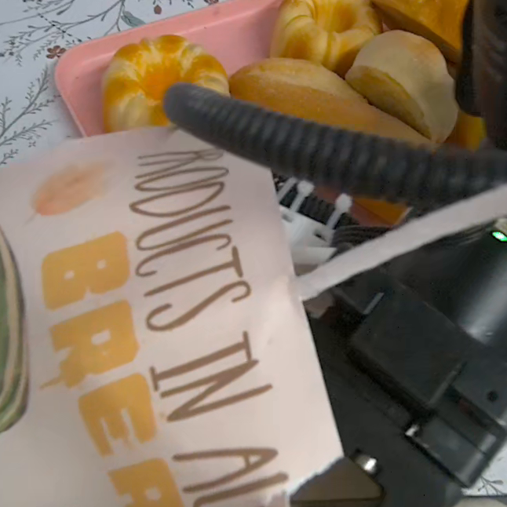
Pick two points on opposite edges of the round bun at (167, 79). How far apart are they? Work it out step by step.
Actual size ≈ 8.0 cm
Edges: (102, 88), (224, 72)
Size in pixels = √((224 - 102)² + (88 - 72)²) = 123 px
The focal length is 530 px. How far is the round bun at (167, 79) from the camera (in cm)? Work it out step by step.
Depth = focal length · actual size / size in pixels = 530 · 8.0 / 123 = 34.5 cm
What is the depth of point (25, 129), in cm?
37.7
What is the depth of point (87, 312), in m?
0.11
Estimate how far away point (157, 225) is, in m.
0.12
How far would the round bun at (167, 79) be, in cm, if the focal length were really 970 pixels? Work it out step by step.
Depth = focal length · actual size / size in pixels = 970 · 8.0 / 123 = 63.1 cm
